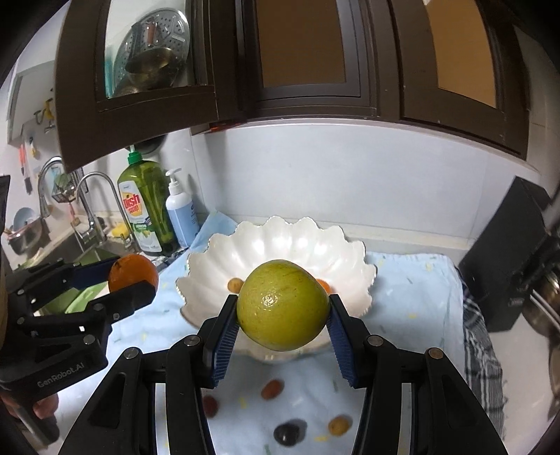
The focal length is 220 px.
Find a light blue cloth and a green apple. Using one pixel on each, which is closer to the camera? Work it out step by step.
Light blue cloth: at (417, 310), depth ≈ 27.6 cm
Green apple: at (282, 305), depth ≈ 9.0 cm
Comparison: 9.0 < 27.6
Answer: green apple
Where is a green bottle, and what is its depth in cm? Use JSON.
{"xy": [142, 183], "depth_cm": 36.7}
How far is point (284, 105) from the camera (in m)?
0.437
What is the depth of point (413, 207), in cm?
34.3
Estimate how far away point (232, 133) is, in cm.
36.5
